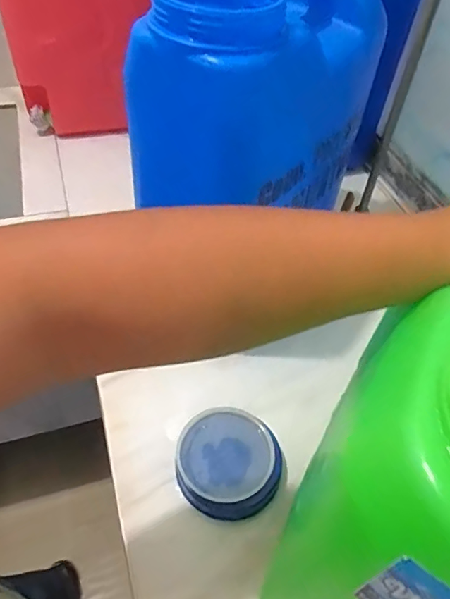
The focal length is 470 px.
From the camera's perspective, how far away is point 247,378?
63.0 cm

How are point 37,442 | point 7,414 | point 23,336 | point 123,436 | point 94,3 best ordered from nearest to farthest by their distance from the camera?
1. point 23,336
2. point 123,436
3. point 94,3
4. point 7,414
5. point 37,442

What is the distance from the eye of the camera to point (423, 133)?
0.759 metres

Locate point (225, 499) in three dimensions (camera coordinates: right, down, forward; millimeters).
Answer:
(0, 214, 506)

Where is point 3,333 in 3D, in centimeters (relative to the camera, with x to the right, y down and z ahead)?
(-10.0, 1.5, 21.3)

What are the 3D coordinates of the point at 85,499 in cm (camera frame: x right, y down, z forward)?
(-39.2, 56.5, 133.0)

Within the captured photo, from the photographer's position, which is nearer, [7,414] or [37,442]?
[7,414]

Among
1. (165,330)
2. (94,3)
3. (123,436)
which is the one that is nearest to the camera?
(165,330)

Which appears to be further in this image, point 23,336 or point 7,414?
point 7,414

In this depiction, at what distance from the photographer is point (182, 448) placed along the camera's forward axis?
0.540m

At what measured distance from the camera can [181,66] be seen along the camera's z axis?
1.491 ft

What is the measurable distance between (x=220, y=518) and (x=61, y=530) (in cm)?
99.1

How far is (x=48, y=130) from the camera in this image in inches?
38.94

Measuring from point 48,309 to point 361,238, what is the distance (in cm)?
16.4

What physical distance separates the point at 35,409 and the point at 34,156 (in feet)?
1.808

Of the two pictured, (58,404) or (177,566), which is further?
(58,404)

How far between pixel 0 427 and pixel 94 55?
31.20 inches

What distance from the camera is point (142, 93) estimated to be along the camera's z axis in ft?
1.582

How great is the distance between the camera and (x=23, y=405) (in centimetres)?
101.9

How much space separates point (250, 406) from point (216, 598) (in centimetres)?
22.1

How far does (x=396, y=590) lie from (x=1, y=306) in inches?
8.29

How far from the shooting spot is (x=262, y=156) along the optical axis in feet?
1.859

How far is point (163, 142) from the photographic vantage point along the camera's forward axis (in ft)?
1.792
